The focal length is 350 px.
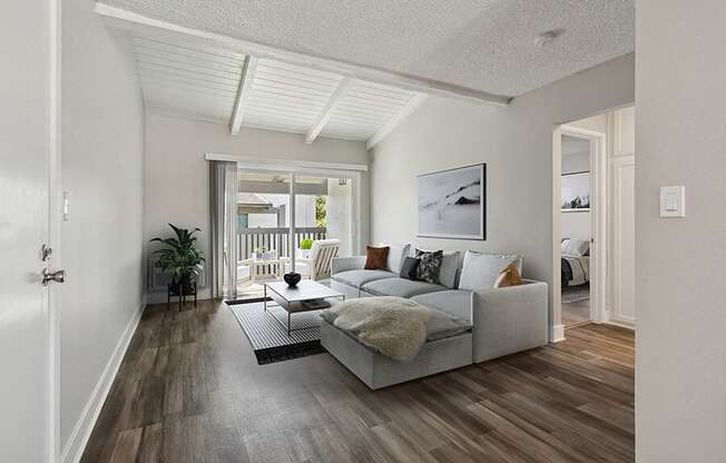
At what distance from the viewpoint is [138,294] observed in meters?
4.23

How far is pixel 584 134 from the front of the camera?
3807 mm

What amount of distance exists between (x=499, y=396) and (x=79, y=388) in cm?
243

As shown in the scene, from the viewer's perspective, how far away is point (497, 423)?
1987 millimetres

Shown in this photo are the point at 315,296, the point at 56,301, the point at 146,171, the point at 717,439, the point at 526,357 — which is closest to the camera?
the point at 717,439

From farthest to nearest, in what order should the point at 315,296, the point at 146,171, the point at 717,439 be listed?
the point at 146,171, the point at 315,296, the point at 717,439

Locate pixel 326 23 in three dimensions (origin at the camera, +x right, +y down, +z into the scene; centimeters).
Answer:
(-26, -151, 255)

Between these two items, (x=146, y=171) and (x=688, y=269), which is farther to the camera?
(x=146, y=171)

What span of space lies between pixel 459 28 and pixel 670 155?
1.85 meters

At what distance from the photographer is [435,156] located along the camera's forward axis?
16.1 ft

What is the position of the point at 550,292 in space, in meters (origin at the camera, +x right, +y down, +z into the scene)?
(1.82, 0.59, 3.40)

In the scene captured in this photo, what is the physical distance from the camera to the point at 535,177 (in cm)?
355

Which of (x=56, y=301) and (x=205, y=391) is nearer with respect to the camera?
(x=56, y=301)

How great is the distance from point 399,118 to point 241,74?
249 cm

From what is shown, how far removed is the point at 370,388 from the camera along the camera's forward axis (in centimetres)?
239

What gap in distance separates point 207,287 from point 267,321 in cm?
182

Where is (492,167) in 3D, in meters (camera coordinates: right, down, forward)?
(1.49, -0.74, 4.03)

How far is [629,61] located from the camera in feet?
9.27

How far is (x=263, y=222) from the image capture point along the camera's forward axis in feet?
19.2

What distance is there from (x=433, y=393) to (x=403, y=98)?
4266mm

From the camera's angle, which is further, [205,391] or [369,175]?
[369,175]

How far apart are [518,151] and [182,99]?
4.34 metres

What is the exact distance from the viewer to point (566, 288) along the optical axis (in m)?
5.67
